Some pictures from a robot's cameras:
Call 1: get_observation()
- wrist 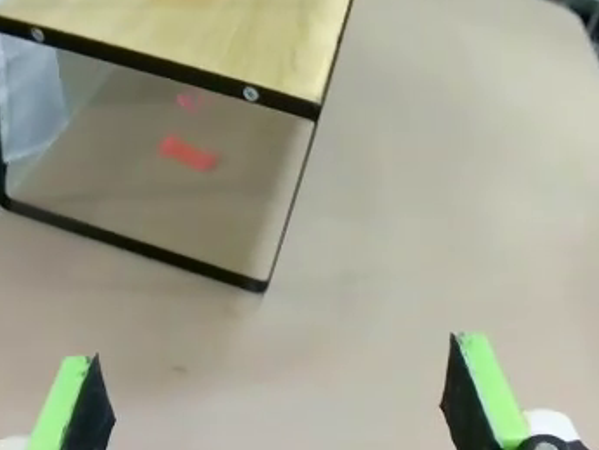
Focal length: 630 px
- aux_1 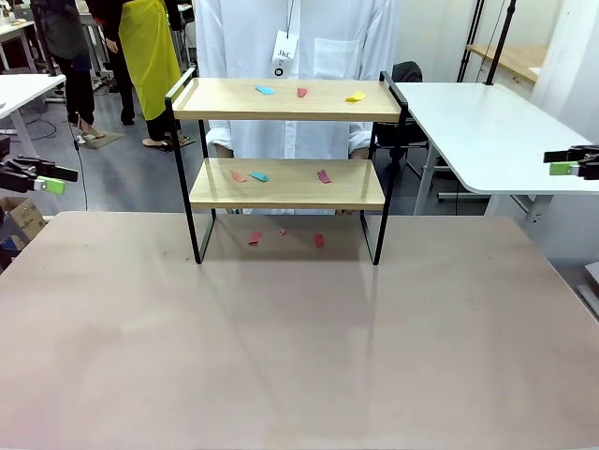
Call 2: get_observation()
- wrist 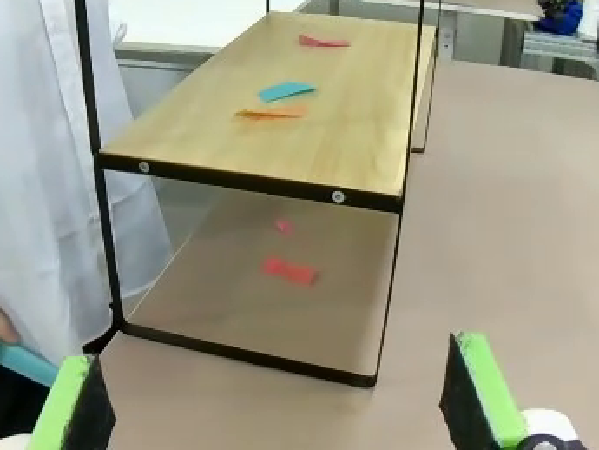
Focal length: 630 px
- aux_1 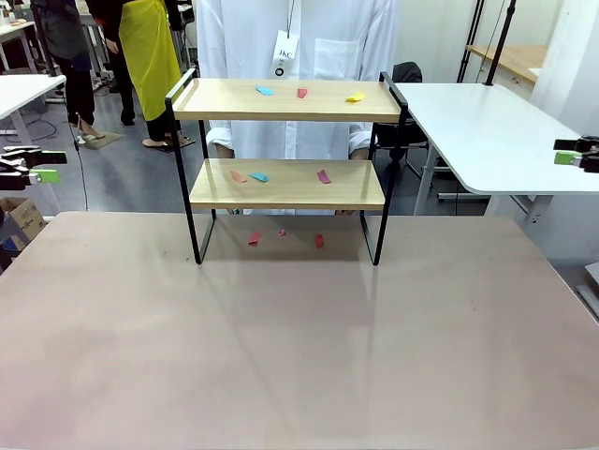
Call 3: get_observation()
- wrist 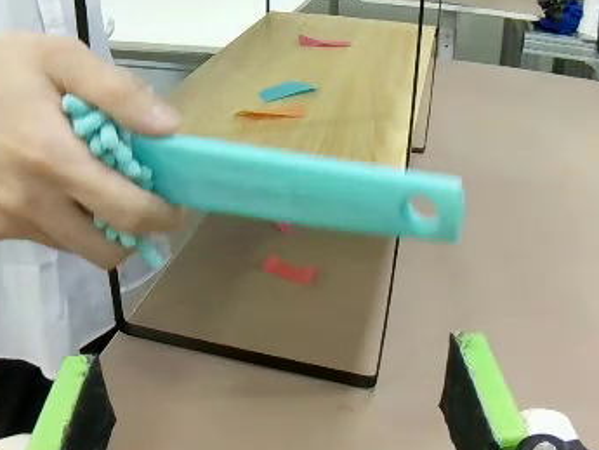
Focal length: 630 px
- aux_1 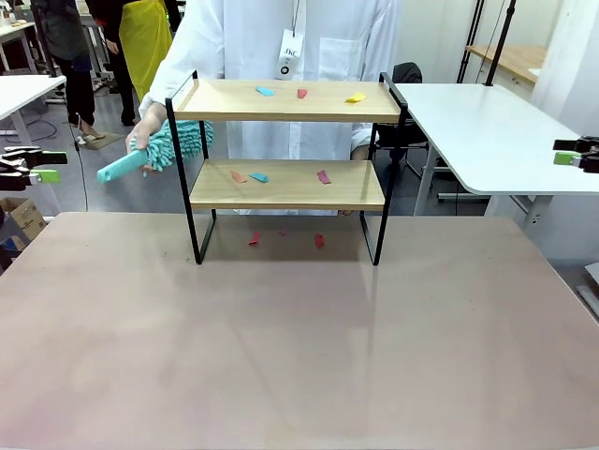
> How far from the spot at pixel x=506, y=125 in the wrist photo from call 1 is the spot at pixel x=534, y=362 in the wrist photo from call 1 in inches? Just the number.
12.3
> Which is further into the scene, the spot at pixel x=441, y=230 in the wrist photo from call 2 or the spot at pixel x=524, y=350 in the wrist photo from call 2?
spot at pixel x=441, y=230 in the wrist photo from call 2
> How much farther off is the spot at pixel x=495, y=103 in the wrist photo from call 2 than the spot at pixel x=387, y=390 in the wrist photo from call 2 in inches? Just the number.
18.6
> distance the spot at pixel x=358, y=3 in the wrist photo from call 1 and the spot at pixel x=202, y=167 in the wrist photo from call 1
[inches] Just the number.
16.4
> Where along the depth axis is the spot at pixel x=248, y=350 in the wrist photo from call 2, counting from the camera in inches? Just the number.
19.0
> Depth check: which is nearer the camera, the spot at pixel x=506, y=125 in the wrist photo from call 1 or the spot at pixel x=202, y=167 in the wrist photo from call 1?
spot at pixel x=202, y=167 in the wrist photo from call 1
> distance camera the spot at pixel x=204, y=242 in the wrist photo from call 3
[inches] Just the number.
23.7
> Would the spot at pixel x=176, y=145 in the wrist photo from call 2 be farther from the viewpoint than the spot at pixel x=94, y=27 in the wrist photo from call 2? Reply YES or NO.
NO
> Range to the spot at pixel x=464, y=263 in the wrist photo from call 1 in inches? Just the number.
19.9
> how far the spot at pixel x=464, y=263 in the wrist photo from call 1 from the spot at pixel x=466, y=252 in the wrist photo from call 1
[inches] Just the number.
0.5
